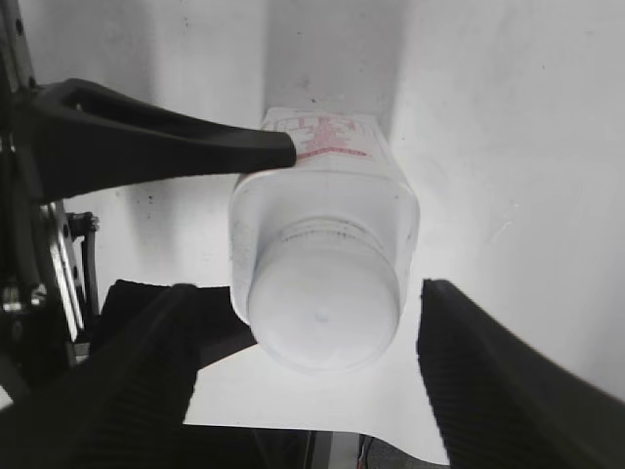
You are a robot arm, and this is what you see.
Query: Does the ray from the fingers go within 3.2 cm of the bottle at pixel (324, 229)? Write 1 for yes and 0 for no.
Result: 1
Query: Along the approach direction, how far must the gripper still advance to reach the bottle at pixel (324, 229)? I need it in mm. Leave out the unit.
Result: 11
